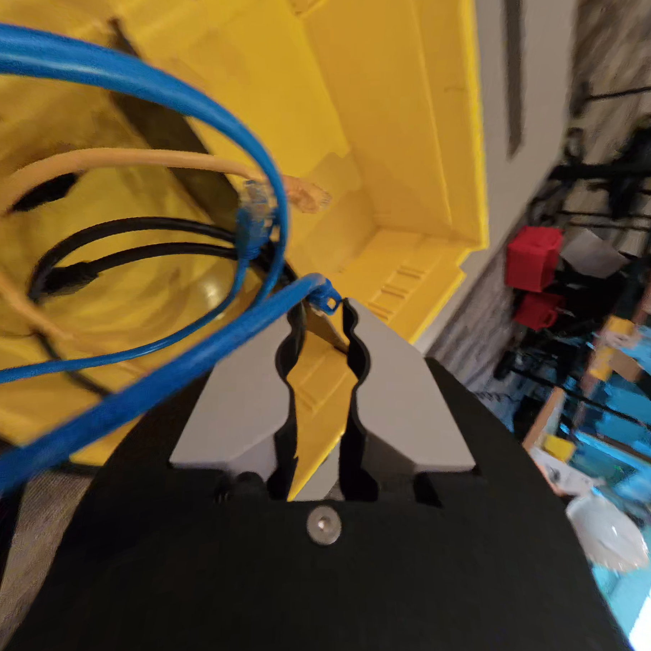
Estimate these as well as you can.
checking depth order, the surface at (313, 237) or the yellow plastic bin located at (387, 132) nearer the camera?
yellow plastic bin located at (387, 132)
